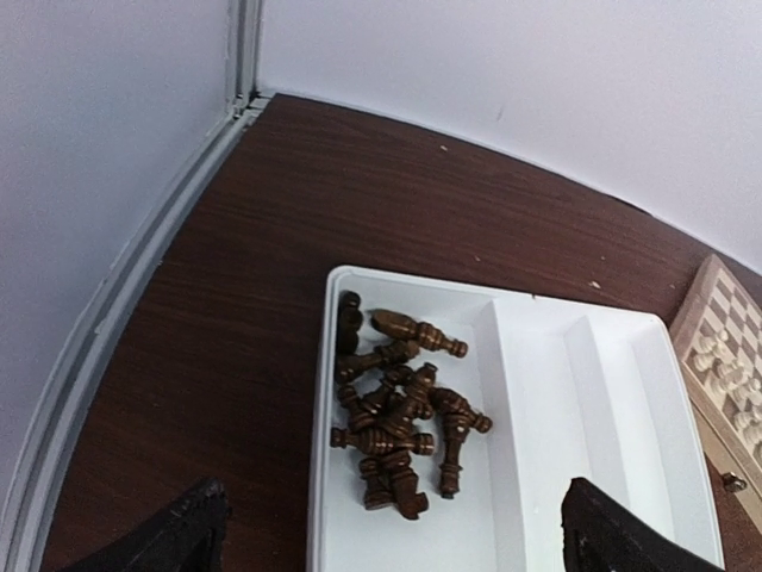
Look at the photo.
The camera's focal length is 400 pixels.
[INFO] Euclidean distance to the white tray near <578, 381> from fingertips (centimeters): 22.2
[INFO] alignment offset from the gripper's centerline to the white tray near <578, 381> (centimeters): 13.4 to the right; 8.1 down
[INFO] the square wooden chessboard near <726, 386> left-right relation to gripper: right
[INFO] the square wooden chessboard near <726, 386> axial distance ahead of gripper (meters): 0.149
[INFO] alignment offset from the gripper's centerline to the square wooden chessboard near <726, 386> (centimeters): 29.5 to the right; 9.6 down
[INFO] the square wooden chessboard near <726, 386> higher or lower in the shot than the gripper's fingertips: higher
